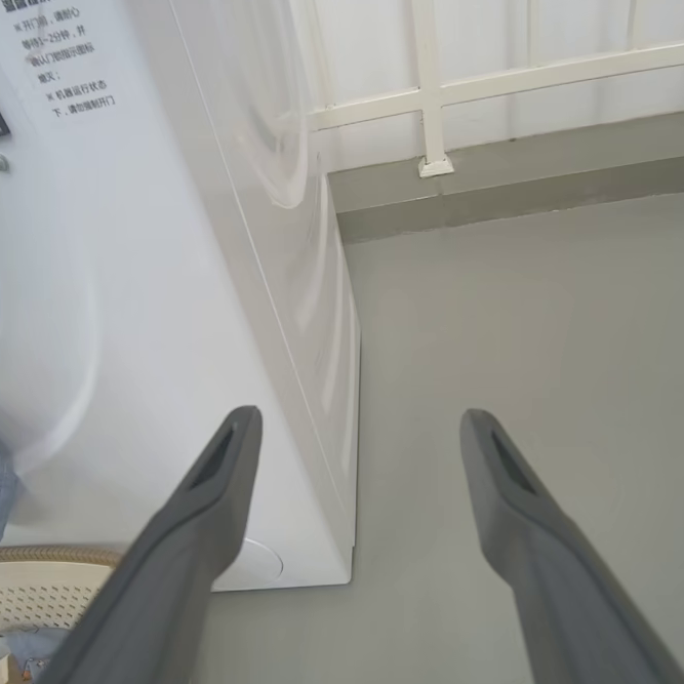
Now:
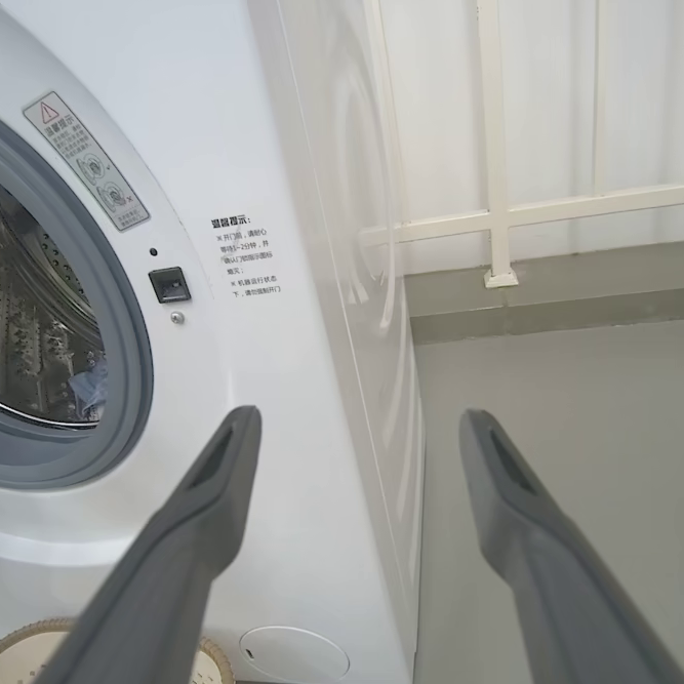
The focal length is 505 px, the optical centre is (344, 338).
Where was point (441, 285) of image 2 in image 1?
[372, 178]
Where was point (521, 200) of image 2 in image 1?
[454, 76]
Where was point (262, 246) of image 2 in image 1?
[77, 35]
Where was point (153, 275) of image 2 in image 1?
out of view
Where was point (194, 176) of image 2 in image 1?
out of view
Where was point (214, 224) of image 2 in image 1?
[7, 5]
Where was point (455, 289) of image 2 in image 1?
[388, 181]
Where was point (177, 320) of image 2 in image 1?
[0, 166]
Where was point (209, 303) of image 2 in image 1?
[35, 138]
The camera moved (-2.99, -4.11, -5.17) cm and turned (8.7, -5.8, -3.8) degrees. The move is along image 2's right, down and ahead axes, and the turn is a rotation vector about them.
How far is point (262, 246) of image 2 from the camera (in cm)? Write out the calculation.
In image 1: (77, 35)
Lens distortion: too large to triangulate
Estimated depth ≈ 25.5 cm
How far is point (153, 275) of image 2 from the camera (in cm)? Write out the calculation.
In image 1: out of view, so can't triangulate
Estimated depth ≈ 29.2 cm
